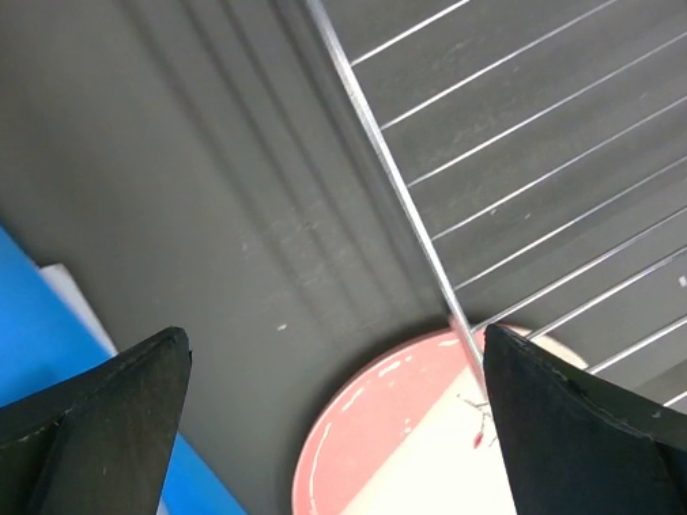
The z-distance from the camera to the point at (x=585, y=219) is 0.31 meters.
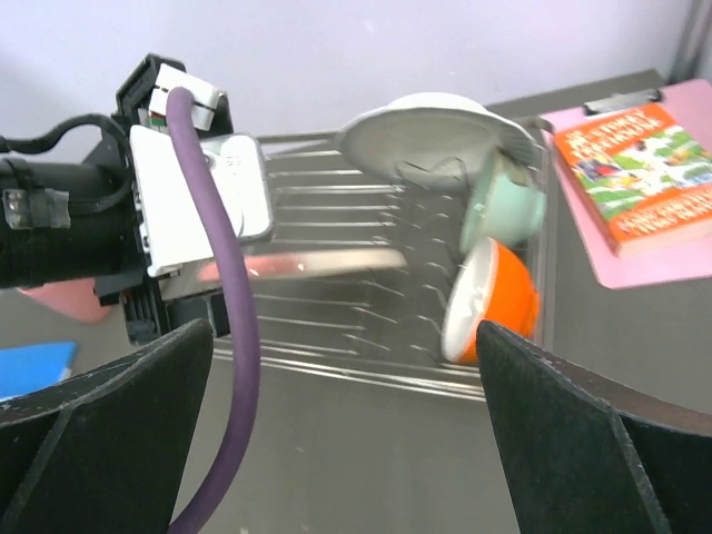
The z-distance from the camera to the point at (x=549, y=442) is 0.10 meters.
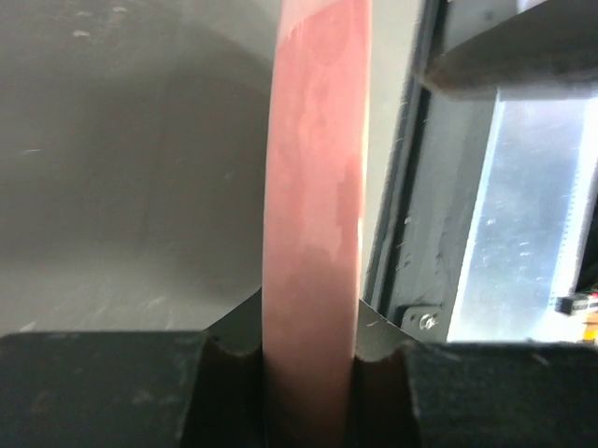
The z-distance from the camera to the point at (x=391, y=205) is 0.32 meters.
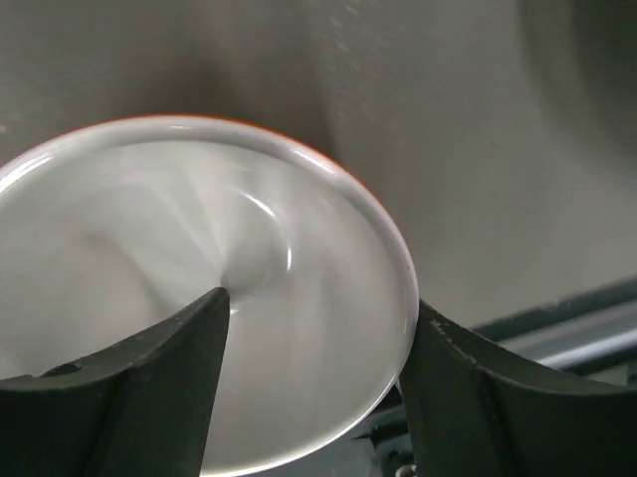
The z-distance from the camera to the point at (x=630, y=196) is 0.17 meters.
